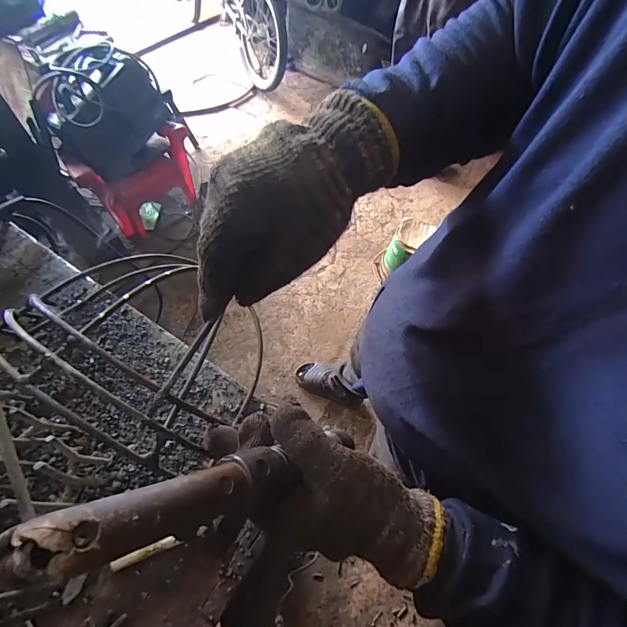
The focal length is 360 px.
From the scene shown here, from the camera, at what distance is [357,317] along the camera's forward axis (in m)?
1.44

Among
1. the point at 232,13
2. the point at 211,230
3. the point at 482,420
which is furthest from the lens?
the point at 232,13

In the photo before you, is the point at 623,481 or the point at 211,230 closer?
the point at 623,481

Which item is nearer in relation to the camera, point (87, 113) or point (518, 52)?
point (518, 52)

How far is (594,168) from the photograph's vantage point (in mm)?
159

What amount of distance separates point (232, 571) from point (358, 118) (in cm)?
34.5

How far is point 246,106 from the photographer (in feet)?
6.66

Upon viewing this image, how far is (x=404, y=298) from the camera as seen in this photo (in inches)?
12.32

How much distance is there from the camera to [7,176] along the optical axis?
122.8cm

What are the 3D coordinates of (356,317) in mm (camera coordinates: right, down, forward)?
(169, 16, 1443)

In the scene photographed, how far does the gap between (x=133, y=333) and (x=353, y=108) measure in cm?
30.5

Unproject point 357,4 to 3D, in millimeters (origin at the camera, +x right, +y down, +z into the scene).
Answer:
(210, -1489, 1750)

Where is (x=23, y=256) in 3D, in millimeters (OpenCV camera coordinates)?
(-346, -68, 434)

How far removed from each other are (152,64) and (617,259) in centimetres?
265.8

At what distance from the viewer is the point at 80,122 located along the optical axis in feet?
4.03

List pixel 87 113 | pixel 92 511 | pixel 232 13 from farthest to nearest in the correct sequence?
1. pixel 232 13
2. pixel 87 113
3. pixel 92 511

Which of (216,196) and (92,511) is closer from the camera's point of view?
(92,511)

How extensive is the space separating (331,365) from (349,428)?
228 mm

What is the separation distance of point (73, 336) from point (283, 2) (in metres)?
2.23

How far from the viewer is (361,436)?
1.22m

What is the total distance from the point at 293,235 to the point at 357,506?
0.18 m

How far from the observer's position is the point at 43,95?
4.112 ft

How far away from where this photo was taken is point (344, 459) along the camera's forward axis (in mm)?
234
